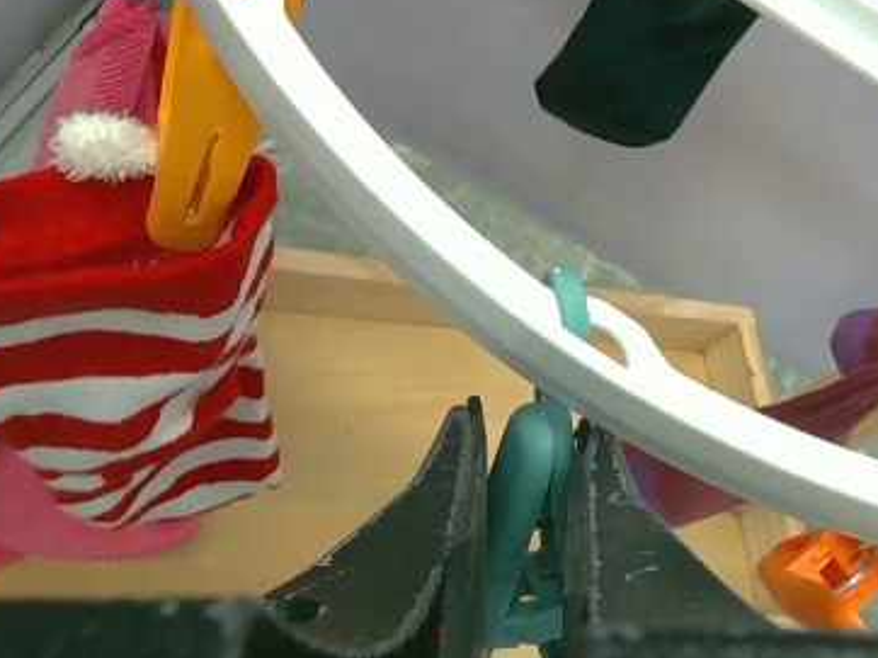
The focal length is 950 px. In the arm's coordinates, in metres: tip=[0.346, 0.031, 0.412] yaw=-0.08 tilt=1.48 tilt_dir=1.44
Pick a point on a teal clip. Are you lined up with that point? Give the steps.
Teal clip: pixel (527, 494)
Spot straight below the gripper: (546, 437)
Offset right in the image ≈ -0.009 m
Offset up in the image ≈ -0.017 m
Image right, in the arm's axes = (cos(yaw), sin(yaw)) = (cos(-0.08), sin(-0.08)) = (0.997, -0.080)
Image up, in the arm's axes = (-sin(yaw), cos(yaw)) = (0.080, 0.997)
Move = offset right · image right + offset up · image up = -0.009 · (0.997, -0.080) + (-0.017) · (0.080, 0.997) = (-0.010, -0.016) m
New position = tip + move = (0.346, 0.031) + (-0.010, -0.016) = (0.336, 0.015) m
Length of the move = √((-0.010)² + (-0.016)²) = 0.019 m
Lined up (within 0.02 m)? 0.019 < 0.02, so yes
